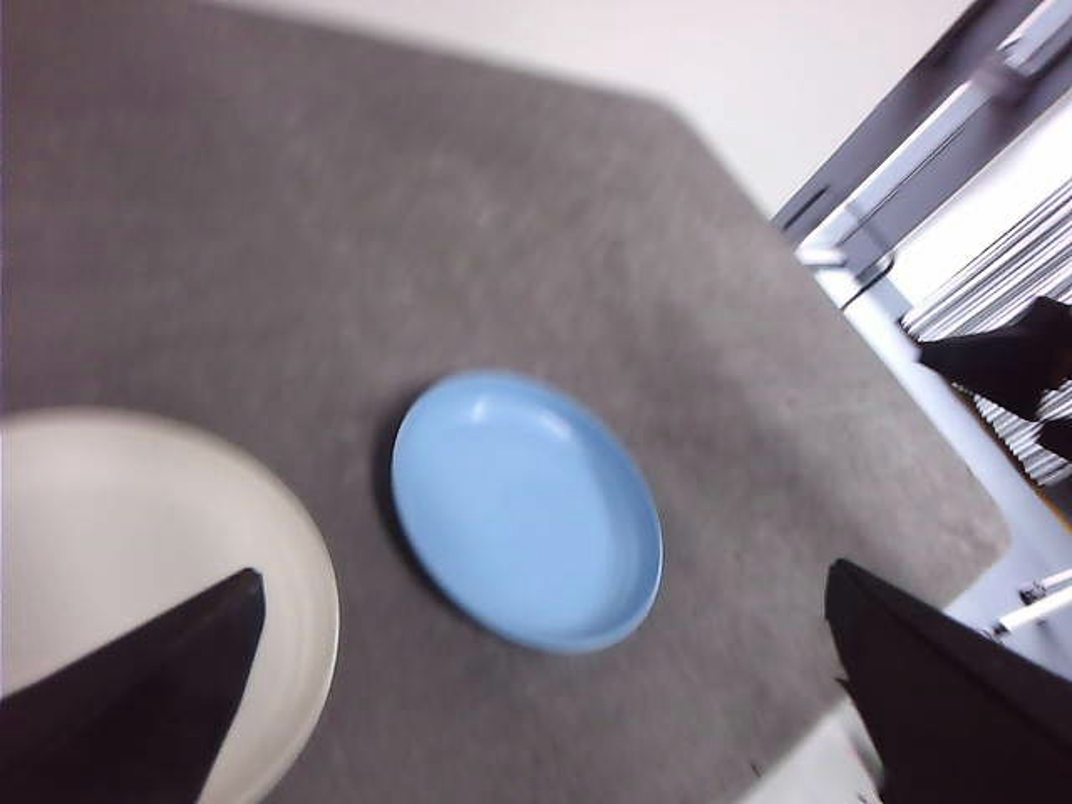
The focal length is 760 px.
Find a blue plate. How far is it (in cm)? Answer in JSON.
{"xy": [528, 508], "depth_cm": 50.8}
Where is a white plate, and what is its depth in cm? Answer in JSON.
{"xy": [119, 572], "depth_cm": 35.8}
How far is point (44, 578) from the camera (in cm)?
34.0
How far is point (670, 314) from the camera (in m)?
0.784
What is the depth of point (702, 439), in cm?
68.5
